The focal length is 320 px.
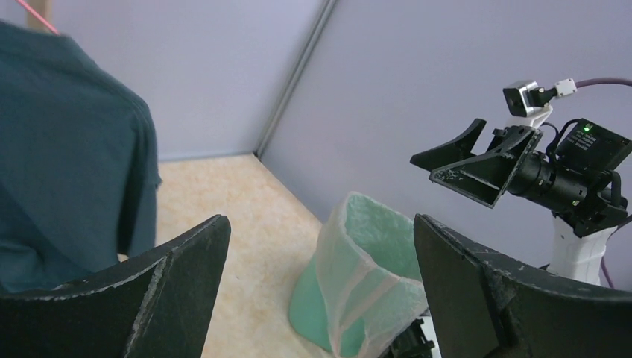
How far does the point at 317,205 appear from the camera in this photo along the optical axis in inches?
42.60

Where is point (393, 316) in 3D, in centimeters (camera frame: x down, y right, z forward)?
(23.4, 12.2, 54.6)

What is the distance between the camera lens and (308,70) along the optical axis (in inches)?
41.17

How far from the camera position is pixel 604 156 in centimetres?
37.3

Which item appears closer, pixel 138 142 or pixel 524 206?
pixel 138 142

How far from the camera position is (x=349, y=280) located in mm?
543

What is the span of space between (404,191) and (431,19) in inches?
17.83

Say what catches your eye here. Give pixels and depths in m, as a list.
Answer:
- bin (317, 298): 0.642 m
- bag (373, 272): 0.518 m

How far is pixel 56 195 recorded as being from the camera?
0.393 meters

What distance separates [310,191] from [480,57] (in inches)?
24.86

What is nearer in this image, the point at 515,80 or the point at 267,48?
the point at 515,80

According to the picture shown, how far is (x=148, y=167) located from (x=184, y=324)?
0.326m

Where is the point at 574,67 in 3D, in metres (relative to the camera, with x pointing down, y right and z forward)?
(-0.232, 0.528, 0.662)

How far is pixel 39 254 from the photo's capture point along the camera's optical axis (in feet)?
1.645

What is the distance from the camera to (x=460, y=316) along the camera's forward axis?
3.85 inches

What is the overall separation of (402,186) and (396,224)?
0.736ft

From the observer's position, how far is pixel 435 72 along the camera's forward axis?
0.820 meters

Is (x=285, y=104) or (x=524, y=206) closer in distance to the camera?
(x=524, y=206)
